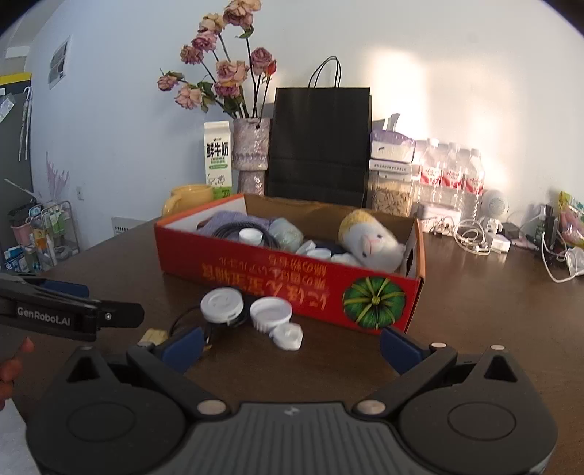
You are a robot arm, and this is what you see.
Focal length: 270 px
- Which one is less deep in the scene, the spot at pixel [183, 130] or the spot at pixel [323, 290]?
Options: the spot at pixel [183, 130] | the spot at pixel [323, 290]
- the spot at pixel [323, 290]
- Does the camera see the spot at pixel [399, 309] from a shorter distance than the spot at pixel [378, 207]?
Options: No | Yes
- Yes
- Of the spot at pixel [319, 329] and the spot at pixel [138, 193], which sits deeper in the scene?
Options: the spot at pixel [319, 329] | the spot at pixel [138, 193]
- the spot at pixel [138, 193]
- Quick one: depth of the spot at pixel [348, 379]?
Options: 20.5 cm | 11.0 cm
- 20.5 cm
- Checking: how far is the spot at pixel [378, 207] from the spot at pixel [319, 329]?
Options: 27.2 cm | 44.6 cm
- 44.6 cm
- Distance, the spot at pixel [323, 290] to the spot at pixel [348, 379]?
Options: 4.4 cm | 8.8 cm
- 8.8 cm
